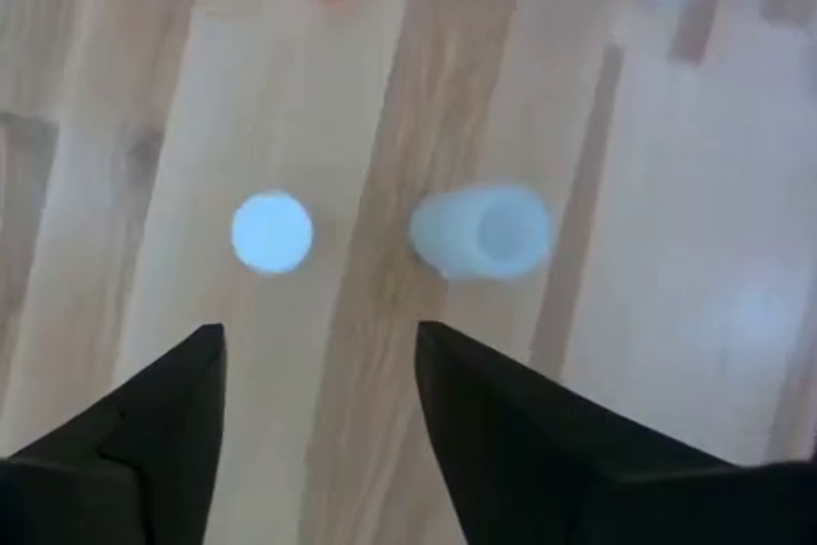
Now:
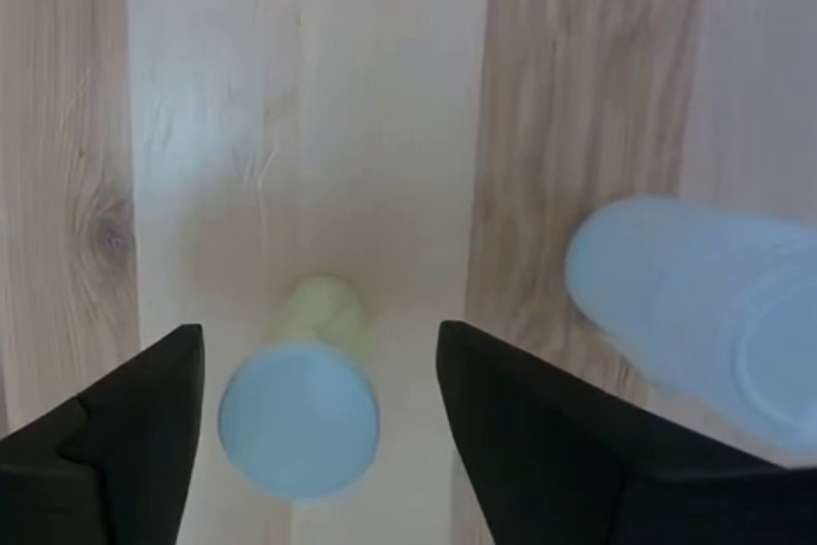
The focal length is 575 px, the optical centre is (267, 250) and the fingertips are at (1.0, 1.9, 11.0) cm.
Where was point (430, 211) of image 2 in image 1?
[341, 179]
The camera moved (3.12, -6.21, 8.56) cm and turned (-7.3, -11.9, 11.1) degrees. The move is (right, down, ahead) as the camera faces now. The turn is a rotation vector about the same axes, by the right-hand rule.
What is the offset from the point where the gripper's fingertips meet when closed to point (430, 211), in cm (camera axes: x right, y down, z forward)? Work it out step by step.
In image 1: (341, 179)
Lens distortion: small
With the camera's turn undone = (341, 179) rotated by (7.3, 11.9, -11.1) degrees = (447, 72)
Parallax in y = 72 - 211 = -139 px
Pixels from centre = 72 - 250 = -178 px
Depth = (focal length * move down - pixels from centre * move ahead) / parallax = (575 * (-6.21) - (-178) * 8.56) / (-139) = (-3570.75 - (-1523.68)) / (-139) = -2047.07 / (-139) = 14.7 cm
Right of the camera = (x - centre x) * depth / focal length = (430 - 267) * 14.7 / 575 = 4.2 cm
Down from the camera = (y - centre y) * depth / focal length = (211 - 250) * 14.7 / 575 = -1.0 cm
From the fingertips = (right, down, depth) - fingertips = (4.2, -1.0, 14.7) - (1.0, 1.9, 11.0) = (3.2, -2.9, 3.7) cm
Would closing now pinch that exact spot? no
